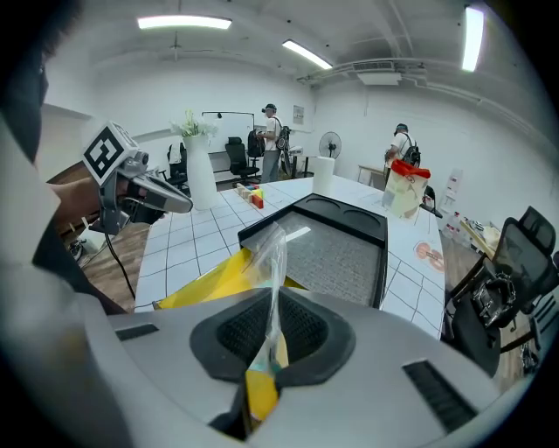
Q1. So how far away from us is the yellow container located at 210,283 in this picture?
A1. 0.17 metres

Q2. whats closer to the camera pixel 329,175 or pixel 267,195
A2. Pixel 329,175

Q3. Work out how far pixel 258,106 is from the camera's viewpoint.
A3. 2.64 metres

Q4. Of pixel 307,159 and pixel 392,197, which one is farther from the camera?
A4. Pixel 307,159

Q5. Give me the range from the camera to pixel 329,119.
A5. 3.21 metres

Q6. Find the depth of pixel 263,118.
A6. 2.85 metres

